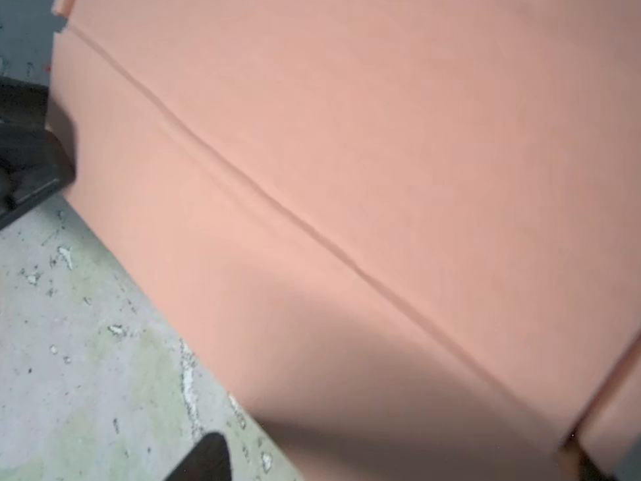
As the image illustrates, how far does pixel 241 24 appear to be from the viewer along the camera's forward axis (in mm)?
84

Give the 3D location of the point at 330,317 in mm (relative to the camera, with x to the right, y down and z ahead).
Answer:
(2, 12, 80)

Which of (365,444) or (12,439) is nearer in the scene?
(365,444)

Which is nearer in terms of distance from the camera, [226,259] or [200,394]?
[226,259]

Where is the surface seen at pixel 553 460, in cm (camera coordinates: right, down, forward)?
(3.3, 2.9, 6.2)

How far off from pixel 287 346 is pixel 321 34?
0.172 feet

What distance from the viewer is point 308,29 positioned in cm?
7.7

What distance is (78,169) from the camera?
11.3 cm

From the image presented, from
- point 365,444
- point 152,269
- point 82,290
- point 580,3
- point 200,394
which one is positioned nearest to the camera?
point 580,3

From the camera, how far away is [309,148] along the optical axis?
0.078 meters

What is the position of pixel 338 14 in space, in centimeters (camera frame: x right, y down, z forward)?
(0.3, -3.6, 7.4)

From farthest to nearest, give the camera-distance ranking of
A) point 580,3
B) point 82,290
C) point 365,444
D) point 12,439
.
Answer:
1. point 12,439
2. point 82,290
3. point 365,444
4. point 580,3

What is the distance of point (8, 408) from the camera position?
0.671 ft

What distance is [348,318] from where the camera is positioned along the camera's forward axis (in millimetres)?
78

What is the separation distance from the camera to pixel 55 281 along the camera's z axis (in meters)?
0.190

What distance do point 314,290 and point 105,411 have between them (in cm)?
12.9

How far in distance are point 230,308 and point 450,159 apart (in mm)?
51

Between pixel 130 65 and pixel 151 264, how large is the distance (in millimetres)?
41

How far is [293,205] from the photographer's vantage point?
0.266 feet

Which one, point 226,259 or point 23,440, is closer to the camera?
point 226,259

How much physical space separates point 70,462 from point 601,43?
20.8 cm

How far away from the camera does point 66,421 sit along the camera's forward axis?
0.186m

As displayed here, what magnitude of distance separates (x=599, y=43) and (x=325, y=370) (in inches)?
2.54
